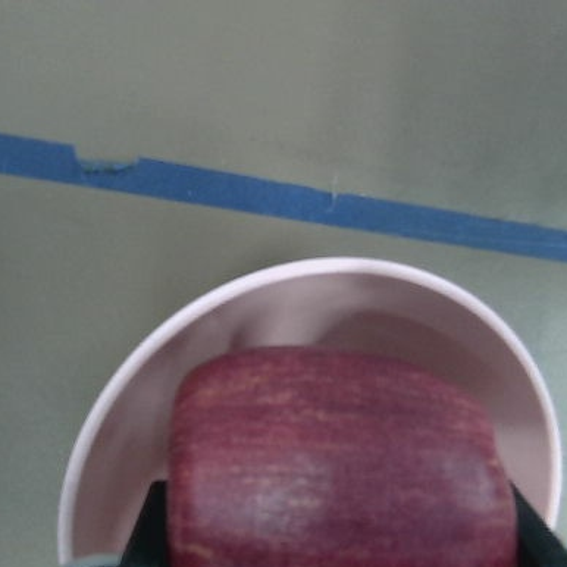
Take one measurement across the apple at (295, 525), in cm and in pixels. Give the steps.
Physical size ≈ 6.4 cm
Opposite edges: (169, 525), (514, 525)
Apparent size = 514 − 169 = 345 px
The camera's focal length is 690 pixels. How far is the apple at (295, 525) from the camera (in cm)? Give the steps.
Distance from the camera = focal length × physical size ÷ apparent size = 690 × 6.4 ÷ 345 = 12.8 cm
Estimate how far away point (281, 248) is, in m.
0.200
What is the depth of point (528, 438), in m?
0.178
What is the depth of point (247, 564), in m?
0.119
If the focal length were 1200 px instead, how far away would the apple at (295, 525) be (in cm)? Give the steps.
Distance from the camera = focal length × physical size ÷ apparent size = 1200 × 6.4 ÷ 345 = 22.3 cm
